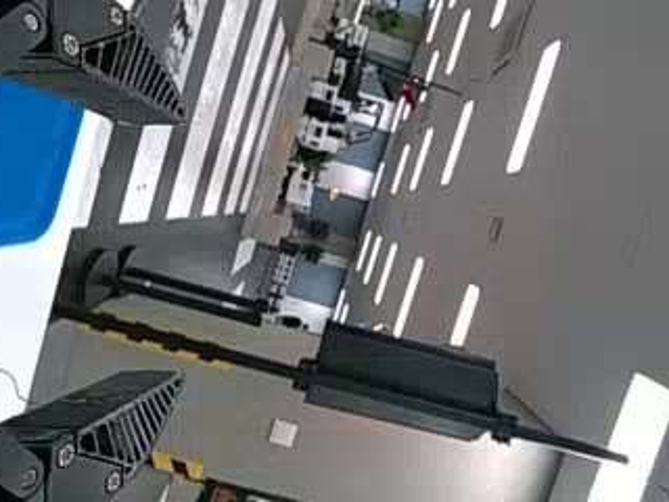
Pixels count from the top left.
- I need to know which of the surface at [483, 143] and the surface at [598, 300] is farther from the camera. Return JSON.
- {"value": "surface at [483, 143]"}
- Tell me the distance between the camera and the surface at [651, 390]. I need it in feet. Return JSON.
- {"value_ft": 6.5}
- Give me the direct distance from the surface at [651, 390] to the surface at [381, 130]. I need it in feet. Return JSON.
- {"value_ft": 32.3}
- Distance of the surface at [381, 130] from the lens (feet)? Return JSON.
- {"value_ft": 36.5}
- Distance, the surface at [483, 143] to the surface at [644, 222] (feet)? Return JSON.
- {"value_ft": 10.2}
- If I'm looking through this camera, how far away is the surface at [644, 222] (feet)? Return JSON.
- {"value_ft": 7.7}
- dist the surface at [613, 444] to the surface at [598, 300] (feet)? Return JSON.
- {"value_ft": 2.6}
